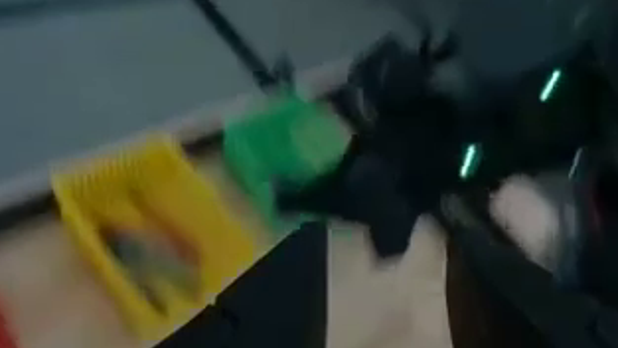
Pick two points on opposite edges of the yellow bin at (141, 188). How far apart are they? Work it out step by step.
Real span ~ 11.9 cm
Opposite edges: (93, 265), (212, 186)
Span in pixels = sqrt((212 - 93)**2 + (265 - 186)**2) = 143 px
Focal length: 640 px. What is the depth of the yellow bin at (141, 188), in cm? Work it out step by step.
Depth = focal length * real span / span in pixels = 640 * 11.9 / 143 = 53.3 cm
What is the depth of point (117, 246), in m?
0.54
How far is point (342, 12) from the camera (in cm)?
248.4
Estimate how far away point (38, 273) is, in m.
0.51
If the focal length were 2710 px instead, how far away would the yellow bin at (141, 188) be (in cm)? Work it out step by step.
Depth = focal length * real span / span in pixels = 2710 * 11.9 / 143 = 225.5 cm
